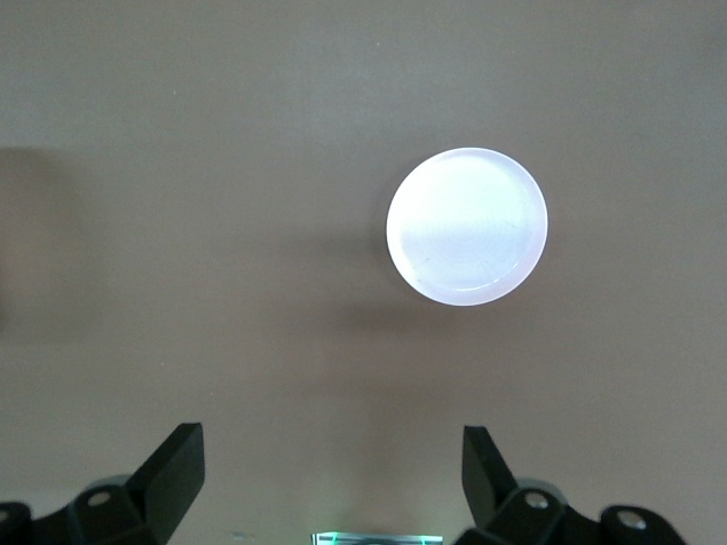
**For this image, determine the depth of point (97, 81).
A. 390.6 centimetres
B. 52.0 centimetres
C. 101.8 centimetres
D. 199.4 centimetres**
B. 52.0 centimetres

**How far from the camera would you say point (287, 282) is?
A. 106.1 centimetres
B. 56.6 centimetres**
B. 56.6 centimetres

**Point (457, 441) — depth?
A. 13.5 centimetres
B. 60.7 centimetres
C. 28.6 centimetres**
B. 60.7 centimetres

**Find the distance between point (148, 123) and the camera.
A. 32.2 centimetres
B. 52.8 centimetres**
B. 52.8 centimetres

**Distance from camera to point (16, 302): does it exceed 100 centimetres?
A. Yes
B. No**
B. No

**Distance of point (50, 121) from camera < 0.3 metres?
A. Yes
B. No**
B. No

